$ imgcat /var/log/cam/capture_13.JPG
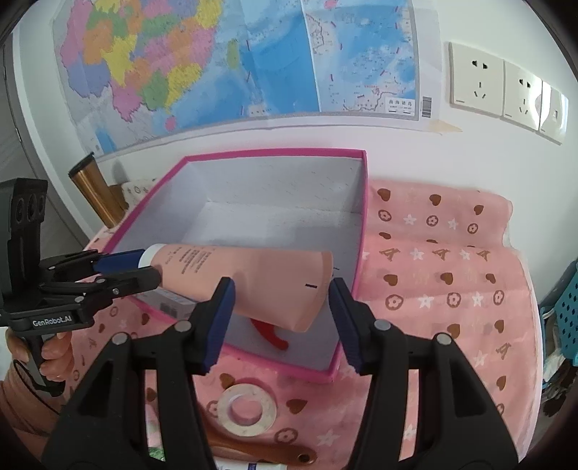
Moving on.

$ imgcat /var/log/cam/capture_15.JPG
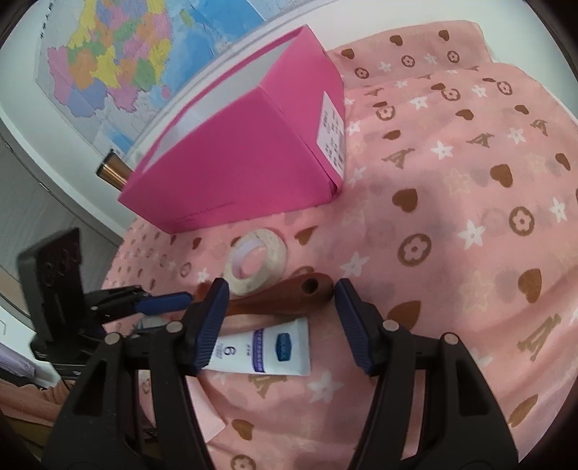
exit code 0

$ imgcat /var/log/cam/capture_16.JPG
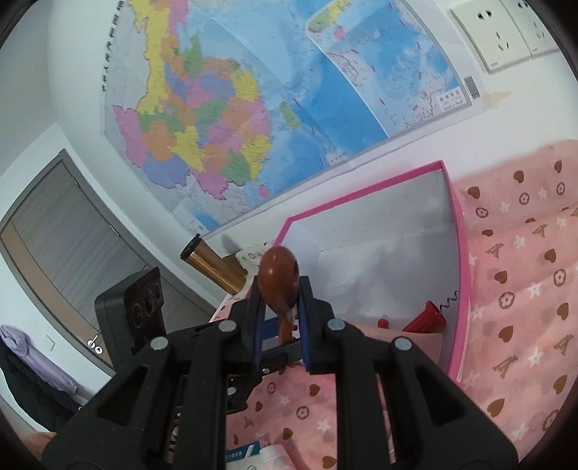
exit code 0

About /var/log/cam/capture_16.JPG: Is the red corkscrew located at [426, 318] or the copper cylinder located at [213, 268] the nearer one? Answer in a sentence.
I'd say the red corkscrew.
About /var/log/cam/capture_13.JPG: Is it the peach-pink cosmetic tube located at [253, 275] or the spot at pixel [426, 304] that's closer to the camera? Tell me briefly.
The peach-pink cosmetic tube located at [253, 275].
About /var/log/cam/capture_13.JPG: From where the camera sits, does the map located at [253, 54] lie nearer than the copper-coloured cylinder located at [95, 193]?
yes
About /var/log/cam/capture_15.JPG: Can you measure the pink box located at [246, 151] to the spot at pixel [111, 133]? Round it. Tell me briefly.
Estimated: 69 cm.
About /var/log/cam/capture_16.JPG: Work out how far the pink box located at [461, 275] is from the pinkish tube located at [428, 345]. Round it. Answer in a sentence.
It comes to 8 cm.
